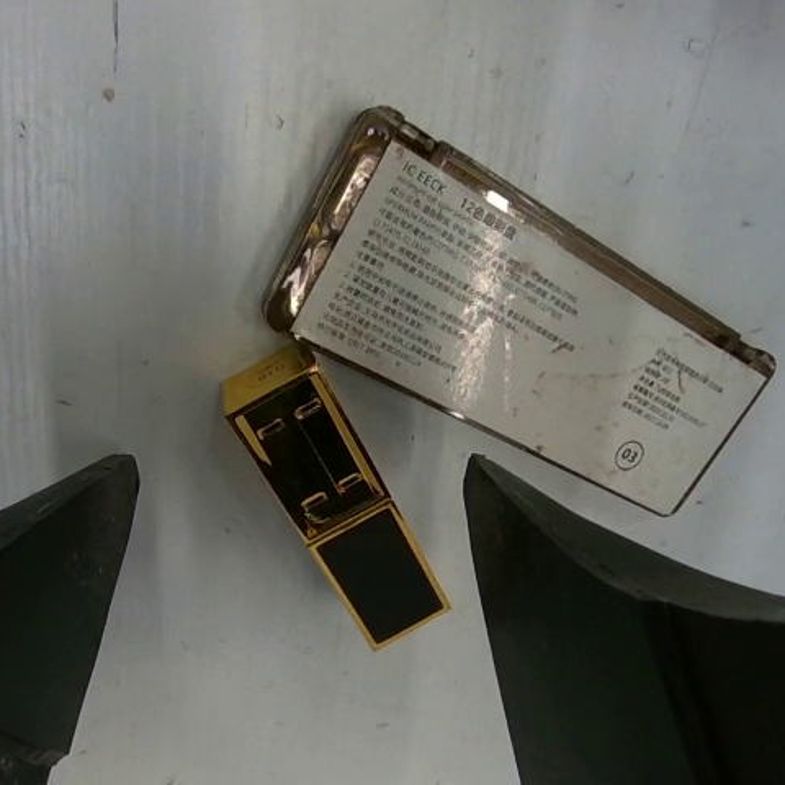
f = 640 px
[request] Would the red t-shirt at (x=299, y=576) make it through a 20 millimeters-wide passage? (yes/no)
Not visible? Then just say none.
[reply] none
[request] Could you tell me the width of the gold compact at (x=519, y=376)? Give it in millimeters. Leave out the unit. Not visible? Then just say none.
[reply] 51
